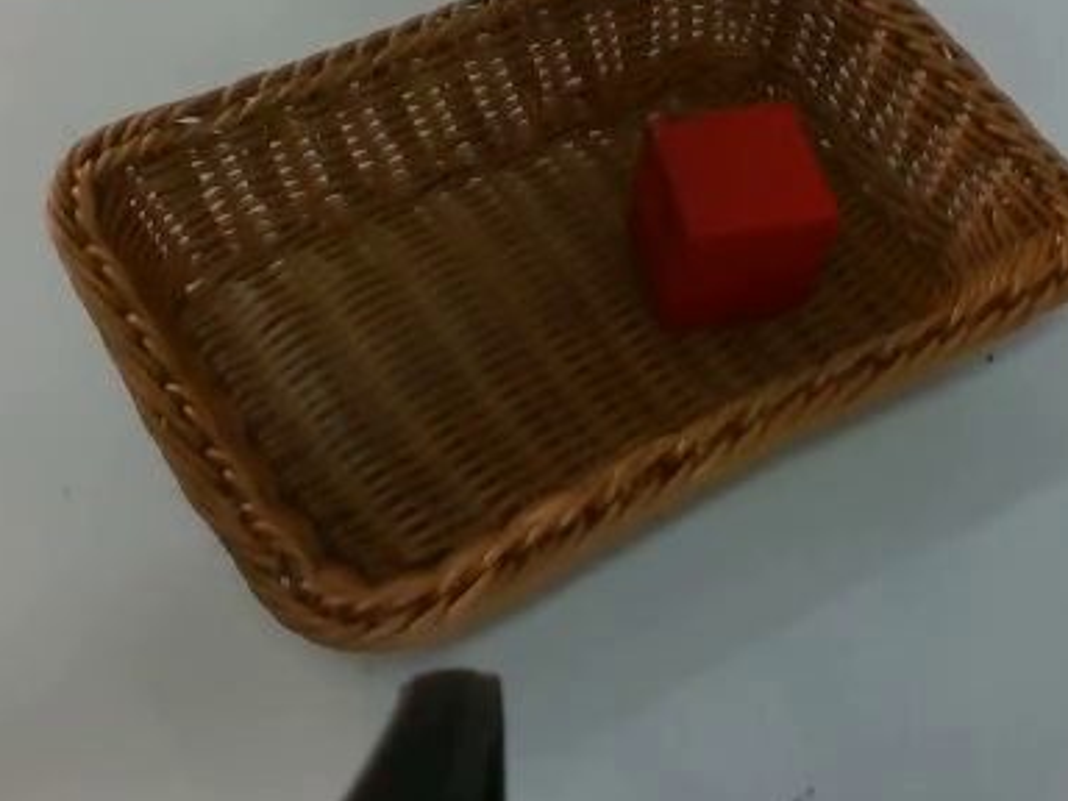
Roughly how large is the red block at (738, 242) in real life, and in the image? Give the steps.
Actual size ≈ 6.8 cm
Opposite edges: (718, 112), (750, 319)
Apparent size = √((750 − 718)² + (319 − 112)²) = 209 px
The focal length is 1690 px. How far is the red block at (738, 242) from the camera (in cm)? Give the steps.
Distance = focal length × actual size / apparent size = 1690 × 6.8 / 209 = 55.0 cm
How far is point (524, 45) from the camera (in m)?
0.571
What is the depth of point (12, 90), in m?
0.604
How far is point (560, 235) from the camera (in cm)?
57.4
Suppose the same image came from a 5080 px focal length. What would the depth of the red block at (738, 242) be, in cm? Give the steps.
Distance = focal length × actual size / apparent size = 5080 × 6.8 / 209 = 165.3 cm
